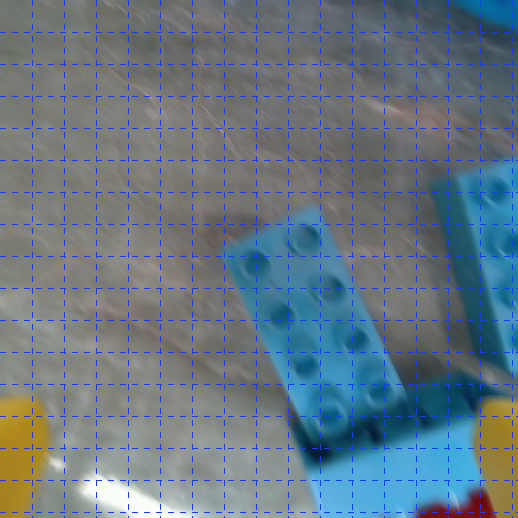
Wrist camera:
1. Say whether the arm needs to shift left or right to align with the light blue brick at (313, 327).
right
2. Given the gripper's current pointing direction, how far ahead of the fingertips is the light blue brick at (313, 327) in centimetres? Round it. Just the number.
4
